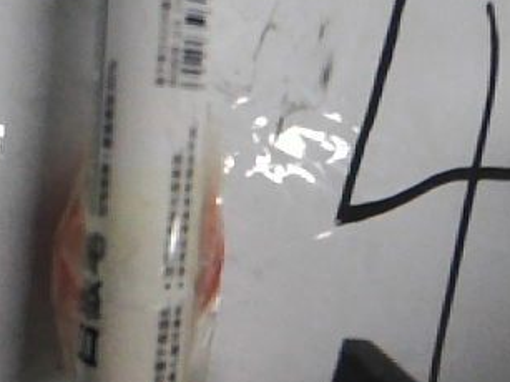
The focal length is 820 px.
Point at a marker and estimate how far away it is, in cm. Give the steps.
Pixel: (153, 151)
Endpoints: (86, 190), (204, 197)
Size in pixels = √((204 - 86)² + (197 - 190)²) = 118 px
Real size ≈ 1.6 cm
Depth = focal length · real size / size in pixels = 820 · 1.6 / 118 = 11.1 cm
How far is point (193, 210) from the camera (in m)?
0.114
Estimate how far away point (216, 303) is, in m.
0.145
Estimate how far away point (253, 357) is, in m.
0.156
